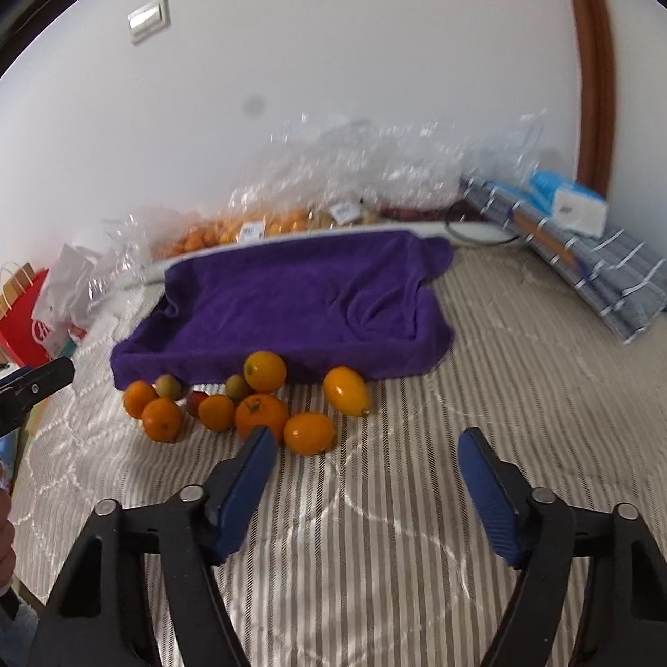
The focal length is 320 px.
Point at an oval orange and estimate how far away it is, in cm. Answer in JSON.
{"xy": [310, 432], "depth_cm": 21.3}
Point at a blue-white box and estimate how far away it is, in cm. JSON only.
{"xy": [574, 205], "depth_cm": 33.1}
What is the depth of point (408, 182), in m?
0.440
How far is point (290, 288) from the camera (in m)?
0.372
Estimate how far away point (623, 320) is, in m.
0.254
